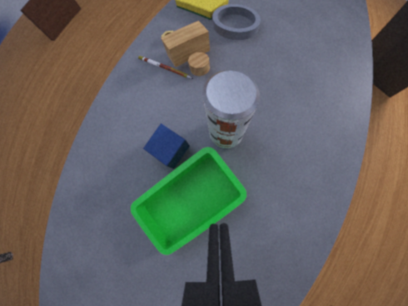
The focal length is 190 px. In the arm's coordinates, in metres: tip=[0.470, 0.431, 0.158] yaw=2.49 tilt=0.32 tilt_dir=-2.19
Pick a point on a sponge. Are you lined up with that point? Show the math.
Sponge: at (200, 2)
Going straight down, the gripper lands at: (219, 216)
Offset right in the picture ≈ -0.019 m
Offset up in the picture ≈ 0.413 m
Picture right, in the arm's axes = (cos(yaw), sin(yaw)) = (cos(2.49), sin(2.49)) = (-0.795, 0.606)
Picture up, in the arm's axes = (-sin(yaw), cos(yaw)) = (-0.606, -0.795)
Move = offset right × picture right + offset up × picture up = -0.019 × (-0.795, 0.606) + 0.413 × (-0.606, -0.795) = (-0.235, -0.340) m
Target = tip + move = (0.470, 0.431) + (-0.235, -0.340) = (0.235, 0.091) m
Length of the move = √((-0.235)² + (-0.340)²) = 0.413 m
Lined up (within 0.02 m)? 0.413 ≥ 0.02, so no
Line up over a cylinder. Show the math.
Cylinder: at (199, 63)
Going straight down, the gripper lands at: (219, 216)
Offset right in the picture ≈ -0.022 m
Offset up in the picture ≈ 0.237 m
Picture right, in the arm's axes = (cos(yaw), sin(yaw)) = (cos(2.49), sin(2.49)) = (-0.795, 0.606)
Picture up, in the arm's axes = (-sin(yaw), cos(yaw)) = (-0.606, -0.795)
Move = offset right × picture right + offset up × picture up = -0.022 × (-0.795, 0.606) + 0.237 × (-0.606, -0.795) = (-0.126, -0.202) m
Target = tip + move = (0.470, 0.431) + (-0.126, -0.202) = (0.344, 0.229) m
Length of the move = √((-0.126)² + (-0.202)²) = 0.238 m
Already lined up (within 0.02 m)? 0.238 ≥ 0.02, so no
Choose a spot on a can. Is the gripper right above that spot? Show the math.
Can: at (229, 105)
Going straight down, the gripper lands at: (219, 216)
Offset right in the picture ≈ 0.014 m
Offset up in the picture ≈ 0.107 m
Picture right, in the arm's axes = (cos(yaw), sin(yaw)) = (cos(2.49), sin(2.49)) = (-0.795, 0.606)
Picture up, in the arm's axes = (-sin(yaw), cos(yaw)) = (-0.606, -0.795)
Move = offset right × picture right + offset up × picture up = 0.014 × (-0.795, 0.606) + 0.107 × (-0.606, -0.795) = (-0.076, -0.077) m
Target = tip + move = (0.470, 0.431) + (-0.076, -0.077) = (0.394, 0.354) m
Length of the move = √((-0.076)² + (-0.077)²) = 0.108 m
Lined up (within 0.02 m)? 0.108 ≥ 0.02, so no
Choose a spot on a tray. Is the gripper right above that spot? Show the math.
Tray: at (188, 201)
Going straight down, the gripper lands at: (219, 216)
Offset right in the picture ≈ -0.045 m
Offset up in the picture ≈ 0.017 m
Picture right, in the arm's axes = (cos(yaw), sin(yaw)) = (cos(2.49), sin(2.49)) = (-0.795, 0.606)
Picture up, in the arm's axes = (-sin(yaw), cos(yaw)) = (-0.606, -0.795)
Move = offset right × picture right + offset up × picture up = -0.045 × (-0.795, 0.606) + 0.017 × (-0.606, -0.795) = (0.025, -0.041) m
Target = tip + move = (0.470, 0.431) + (0.025, -0.041) = (0.495, 0.390) m
Length of the move = √(0.025² + (-0.041)²) = 0.048 m
Lined up (within 0.02 m)? 0.048 ≥ 0.02, so no
